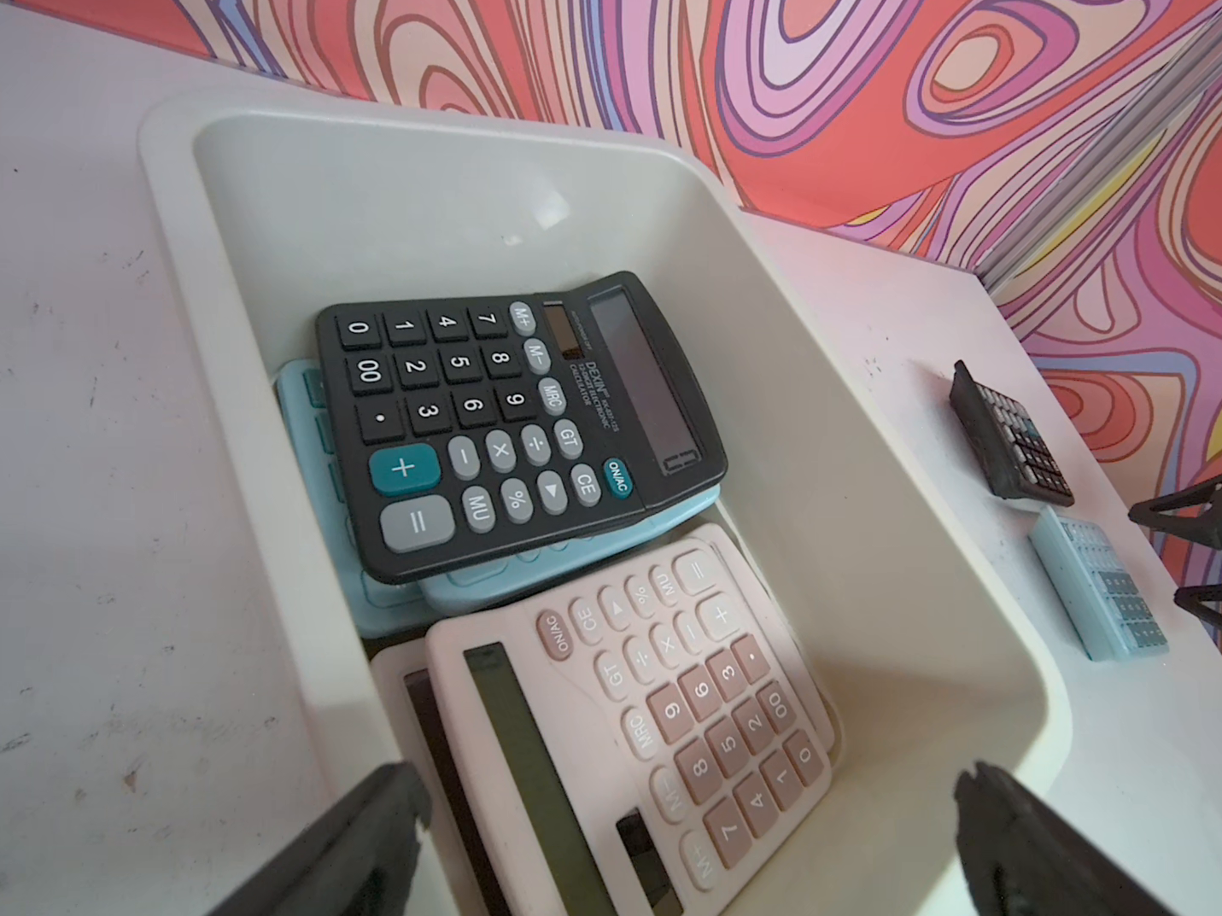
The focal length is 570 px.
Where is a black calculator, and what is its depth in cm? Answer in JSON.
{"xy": [524, 428], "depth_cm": 23.4}
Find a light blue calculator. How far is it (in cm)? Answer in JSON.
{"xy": [388, 606], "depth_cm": 20.4}
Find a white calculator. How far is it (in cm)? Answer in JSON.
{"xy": [639, 727], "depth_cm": 20.7}
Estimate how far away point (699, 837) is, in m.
0.200
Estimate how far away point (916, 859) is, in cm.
17.9
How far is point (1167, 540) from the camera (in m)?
0.661
